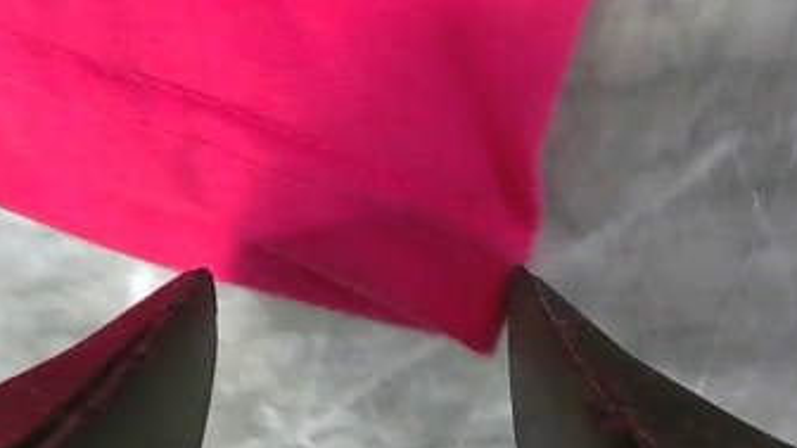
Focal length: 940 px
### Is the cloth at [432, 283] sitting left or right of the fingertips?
Easy: right.

